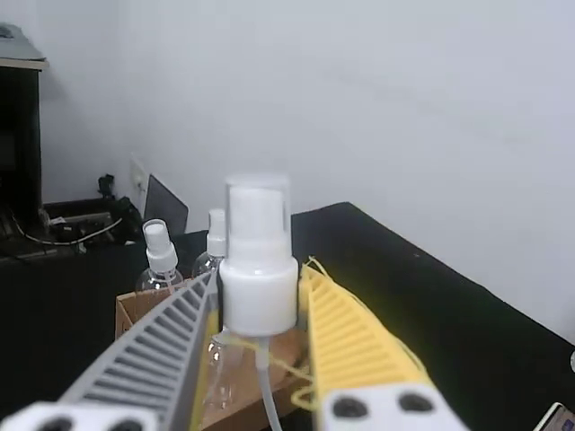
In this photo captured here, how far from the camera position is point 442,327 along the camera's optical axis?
0.557m

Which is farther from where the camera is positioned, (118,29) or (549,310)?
(118,29)

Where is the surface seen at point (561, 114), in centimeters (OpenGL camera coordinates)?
(40.1, 13.5, -57.2)

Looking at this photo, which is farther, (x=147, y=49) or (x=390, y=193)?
(x=147, y=49)

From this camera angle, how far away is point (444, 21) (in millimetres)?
666

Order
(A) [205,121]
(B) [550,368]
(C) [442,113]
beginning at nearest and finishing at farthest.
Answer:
(B) [550,368], (C) [442,113], (A) [205,121]

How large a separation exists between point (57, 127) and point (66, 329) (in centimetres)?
128.1

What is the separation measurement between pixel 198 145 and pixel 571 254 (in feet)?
3.076

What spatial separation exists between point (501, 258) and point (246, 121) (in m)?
0.652

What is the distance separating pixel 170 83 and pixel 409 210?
0.861 meters

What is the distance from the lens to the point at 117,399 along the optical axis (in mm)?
77

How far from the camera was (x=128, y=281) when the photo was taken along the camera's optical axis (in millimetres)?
499

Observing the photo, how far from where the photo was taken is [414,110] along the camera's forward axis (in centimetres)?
72.3

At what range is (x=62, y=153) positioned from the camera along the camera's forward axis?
60.41 inches

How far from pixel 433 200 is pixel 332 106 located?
0.282 metres

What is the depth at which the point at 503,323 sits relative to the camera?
23.40 inches

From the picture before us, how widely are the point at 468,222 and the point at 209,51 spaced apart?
791 millimetres

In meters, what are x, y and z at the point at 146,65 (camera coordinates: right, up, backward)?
(-0.425, 0.477, -1.352)

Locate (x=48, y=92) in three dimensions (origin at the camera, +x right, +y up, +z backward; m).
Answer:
(-0.787, 0.409, -1.424)

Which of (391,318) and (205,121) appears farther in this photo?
(205,121)

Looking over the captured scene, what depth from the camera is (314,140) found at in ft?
2.924

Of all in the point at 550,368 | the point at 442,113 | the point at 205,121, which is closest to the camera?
the point at 550,368

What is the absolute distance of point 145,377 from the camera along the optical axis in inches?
3.30
